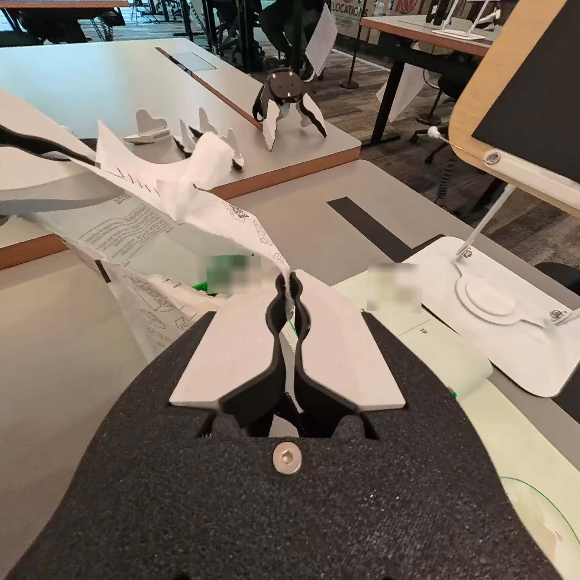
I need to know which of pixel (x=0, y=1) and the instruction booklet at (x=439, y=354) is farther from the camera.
pixel (x=0, y=1)
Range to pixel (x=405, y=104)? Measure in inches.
81.6 in
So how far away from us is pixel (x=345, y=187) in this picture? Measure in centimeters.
50.3 cm
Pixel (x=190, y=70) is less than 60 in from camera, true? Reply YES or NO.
YES
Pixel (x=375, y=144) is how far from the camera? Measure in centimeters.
212.4 cm
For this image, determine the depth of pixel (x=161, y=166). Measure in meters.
0.144 m
